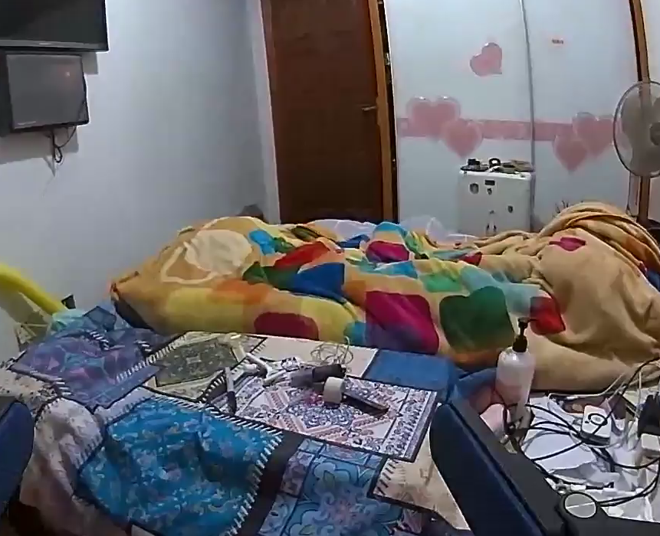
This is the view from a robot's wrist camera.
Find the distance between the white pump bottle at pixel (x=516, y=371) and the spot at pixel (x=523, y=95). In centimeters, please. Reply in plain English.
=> In the real scene, the white pump bottle at pixel (x=516, y=371) and the spot at pixel (x=523, y=95) are separated by 201 cm, point to point.
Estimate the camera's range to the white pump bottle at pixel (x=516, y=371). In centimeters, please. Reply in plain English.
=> The range from the camera to the white pump bottle at pixel (x=516, y=371) is 77 cm.
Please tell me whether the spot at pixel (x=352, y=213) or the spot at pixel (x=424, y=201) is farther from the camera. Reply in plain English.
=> Depth comparison of the spot at pixel (x=352, y=213) and the spot at pixel (x=424, y=201): the farther is the spot at pixel (x=352, y=213).
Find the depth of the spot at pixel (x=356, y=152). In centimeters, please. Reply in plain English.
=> Along the camera's viewing axis, the spot at pixel (x=356, y=152) is 321 cm out.
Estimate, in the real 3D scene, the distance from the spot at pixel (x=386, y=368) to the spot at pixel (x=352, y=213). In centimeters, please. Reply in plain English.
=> Going straight from the spot at pixel (x=386, y=368) to the spot at pixel (x=352, y=213) covers 260 cm.
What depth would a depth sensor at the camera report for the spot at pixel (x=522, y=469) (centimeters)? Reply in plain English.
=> The estimated depth of the spot at pixel (x=522, y=469) from the camera is 11 cm.
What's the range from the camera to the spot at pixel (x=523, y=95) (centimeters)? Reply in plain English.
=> The range from the camera to the spot at pixel (x=523, y=95) is 229 cm.
